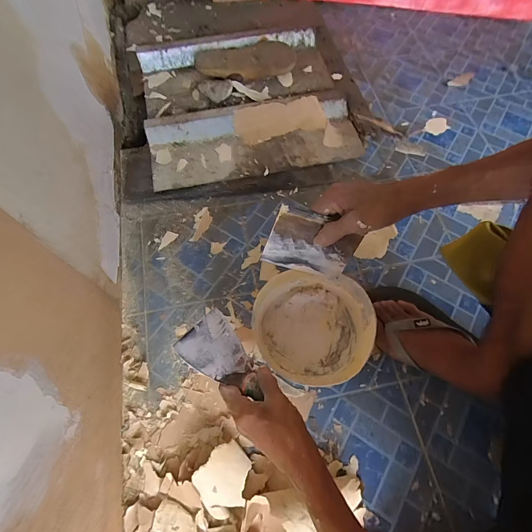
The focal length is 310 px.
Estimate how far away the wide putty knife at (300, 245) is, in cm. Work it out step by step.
Opposite edges: (271, 229), (352, 256)
Physical span across the line of sight: about 11.3 cm
Span in the image = sqrt((352 - 271)^2 + (256 - 229)^2) = 85 px
Distance = focal length * physical span / span in the image = 310 * 11.3 / 85 = 41.2 cm
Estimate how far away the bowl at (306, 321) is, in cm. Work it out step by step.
Opposite edges: (251, 328), (376, 328)
Physical span across the line of sight: about 20.3 cm
Span in the image = 376 - 251 = 125 px
Distance = focal length * physical span / span in the image = 310 * 20.3 / 125 = 50.3 cm
